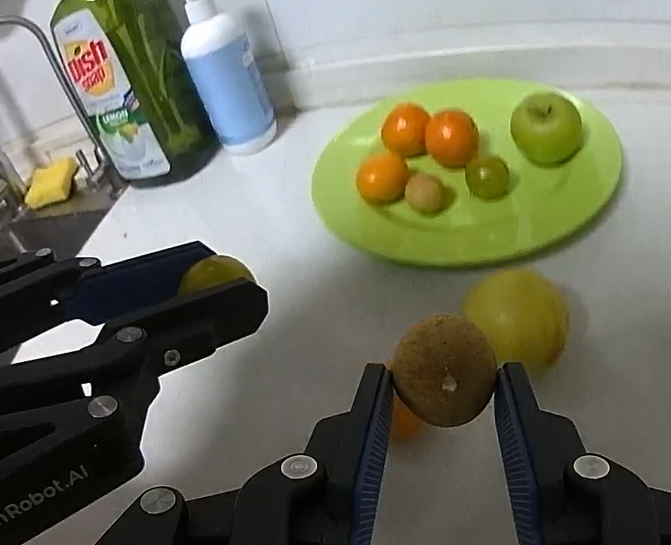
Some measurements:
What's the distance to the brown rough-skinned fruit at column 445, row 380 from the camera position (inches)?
approx. 4.3 in
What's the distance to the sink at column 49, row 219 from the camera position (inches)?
approx. 22.9 in
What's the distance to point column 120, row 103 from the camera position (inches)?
approx. 15.4 in
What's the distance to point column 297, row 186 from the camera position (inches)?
approx. 15.2 in
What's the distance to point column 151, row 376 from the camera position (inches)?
approx. 4.4 in
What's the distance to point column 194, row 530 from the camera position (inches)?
approx. 2.9 in
